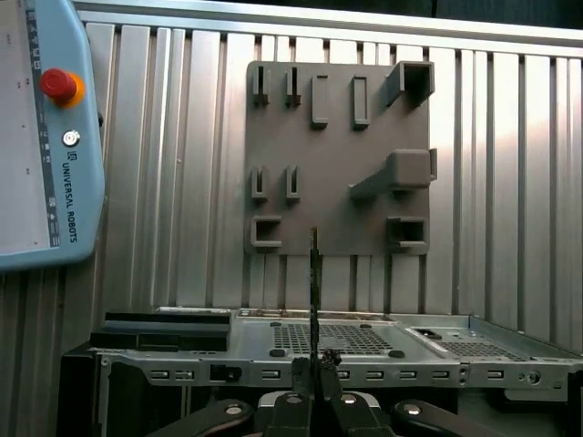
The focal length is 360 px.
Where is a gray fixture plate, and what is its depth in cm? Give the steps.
Pixel: (337, 155)
Edges: (337, 65), (337, 254)
Size in pixels = 254 − 65 = 189 px
Real size ≈ 21.4 cm
Depth = focal length × real size ÷ size in pixels = 360 × 21.4 ÷ 189 = 40.8 cm
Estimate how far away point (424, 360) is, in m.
0.235
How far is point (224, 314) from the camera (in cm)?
26.7
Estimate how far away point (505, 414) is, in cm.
24.8
